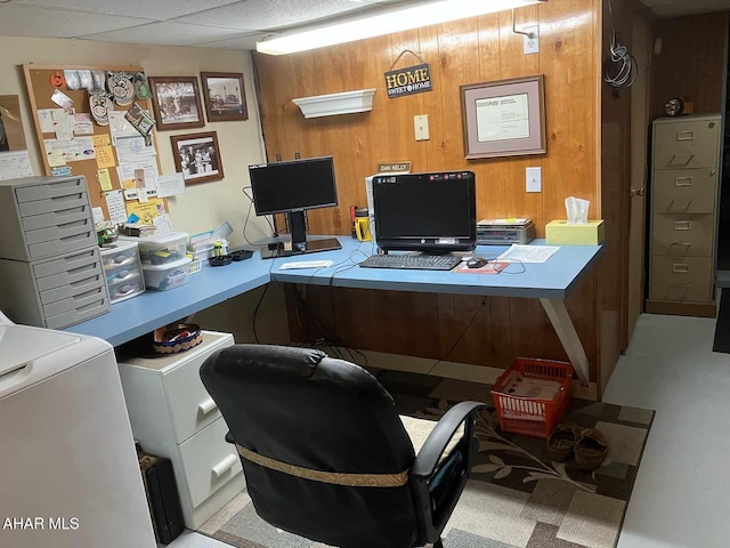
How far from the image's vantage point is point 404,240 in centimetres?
298

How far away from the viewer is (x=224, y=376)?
1.51 metres

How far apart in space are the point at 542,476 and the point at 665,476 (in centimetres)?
48

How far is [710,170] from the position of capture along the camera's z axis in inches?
152

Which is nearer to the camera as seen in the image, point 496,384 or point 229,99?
point 496,384

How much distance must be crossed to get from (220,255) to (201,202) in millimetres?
383

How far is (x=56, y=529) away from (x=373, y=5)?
223 centimetres

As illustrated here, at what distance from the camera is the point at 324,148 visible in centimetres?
355

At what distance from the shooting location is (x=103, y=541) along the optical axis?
1.88 m

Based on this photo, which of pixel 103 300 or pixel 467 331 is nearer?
pixel 103 300

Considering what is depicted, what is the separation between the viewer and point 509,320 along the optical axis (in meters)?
3.24

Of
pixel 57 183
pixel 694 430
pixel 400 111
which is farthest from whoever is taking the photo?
pixel 400 111

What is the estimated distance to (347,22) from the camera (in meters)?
2.60

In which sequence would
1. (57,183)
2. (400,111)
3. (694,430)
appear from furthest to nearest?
1. (400,111)
2. (694,430)
3. (57,183)

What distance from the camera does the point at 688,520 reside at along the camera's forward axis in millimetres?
2174

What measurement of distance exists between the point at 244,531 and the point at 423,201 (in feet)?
5.36

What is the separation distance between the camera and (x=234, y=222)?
360 centimetres

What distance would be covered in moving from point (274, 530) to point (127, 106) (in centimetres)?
206

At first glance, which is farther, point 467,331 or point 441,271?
point 467,331

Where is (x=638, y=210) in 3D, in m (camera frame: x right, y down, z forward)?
(1.73, -0.40, 3.86)

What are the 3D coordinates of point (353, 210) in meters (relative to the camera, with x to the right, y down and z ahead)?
(-0.07, -0.37, 3.52)

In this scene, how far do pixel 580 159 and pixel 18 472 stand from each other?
2.52m

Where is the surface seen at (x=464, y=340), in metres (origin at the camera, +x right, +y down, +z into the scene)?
(0.56, 0.37, 3.42)
